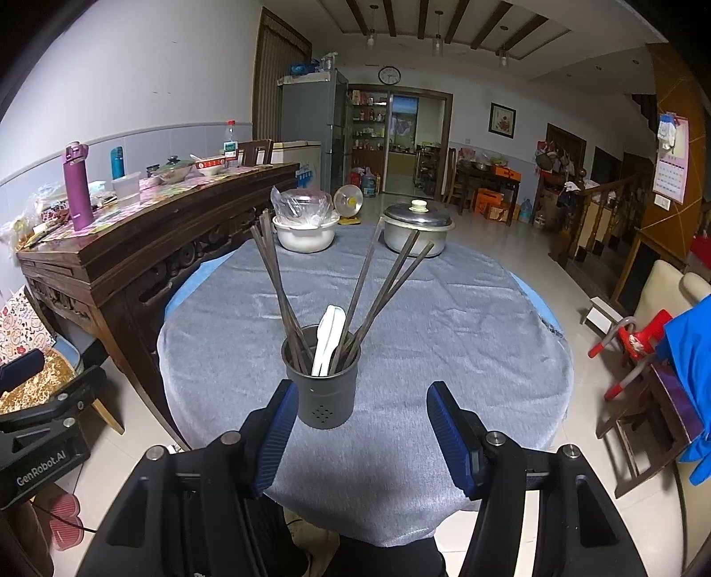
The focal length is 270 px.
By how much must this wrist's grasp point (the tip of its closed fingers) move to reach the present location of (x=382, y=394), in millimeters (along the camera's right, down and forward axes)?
(29, 72, 224)

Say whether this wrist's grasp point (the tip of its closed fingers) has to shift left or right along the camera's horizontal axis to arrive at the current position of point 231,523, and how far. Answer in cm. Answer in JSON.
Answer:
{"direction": "left", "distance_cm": 3.0}

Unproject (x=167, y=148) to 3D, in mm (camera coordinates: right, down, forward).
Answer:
(-1242, -1067, 1185)

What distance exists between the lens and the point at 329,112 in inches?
94.42

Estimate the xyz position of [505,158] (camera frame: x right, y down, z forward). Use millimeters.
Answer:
(2539, -2704, 3699)

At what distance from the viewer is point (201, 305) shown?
0.482 metres

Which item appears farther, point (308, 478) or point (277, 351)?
point (277, 351)

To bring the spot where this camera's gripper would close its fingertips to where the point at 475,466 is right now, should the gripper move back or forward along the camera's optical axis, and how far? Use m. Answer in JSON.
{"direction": "back", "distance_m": 0.063}

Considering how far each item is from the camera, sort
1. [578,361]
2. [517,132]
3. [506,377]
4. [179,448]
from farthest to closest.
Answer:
1. [517,132]
2. [578,361]
3. [179,448]
4. [506,377]

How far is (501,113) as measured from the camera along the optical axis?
3.274 m

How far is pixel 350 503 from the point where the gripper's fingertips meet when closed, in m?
0.191

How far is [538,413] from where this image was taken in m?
0.323

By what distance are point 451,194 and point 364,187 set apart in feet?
4.890

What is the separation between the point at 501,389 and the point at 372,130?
4.897 metres

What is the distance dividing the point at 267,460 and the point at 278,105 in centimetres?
345.1

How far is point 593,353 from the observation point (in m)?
1.276

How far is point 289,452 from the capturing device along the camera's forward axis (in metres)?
0.276

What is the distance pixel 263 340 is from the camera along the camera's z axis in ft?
1.385

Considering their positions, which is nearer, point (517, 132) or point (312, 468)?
point (312, 468)

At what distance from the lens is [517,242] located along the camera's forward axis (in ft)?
9.919

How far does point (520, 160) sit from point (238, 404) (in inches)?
208.04

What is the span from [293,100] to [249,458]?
3.427 meters

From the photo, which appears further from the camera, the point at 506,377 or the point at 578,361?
the point at 578,361

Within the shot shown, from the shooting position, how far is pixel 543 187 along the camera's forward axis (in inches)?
147.95

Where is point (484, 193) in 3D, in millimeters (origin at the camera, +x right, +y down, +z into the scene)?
(1999, -1929, 3780)

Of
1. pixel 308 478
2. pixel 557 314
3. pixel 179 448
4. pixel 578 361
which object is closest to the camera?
pixel 308 478

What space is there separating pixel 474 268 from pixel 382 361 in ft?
1.502
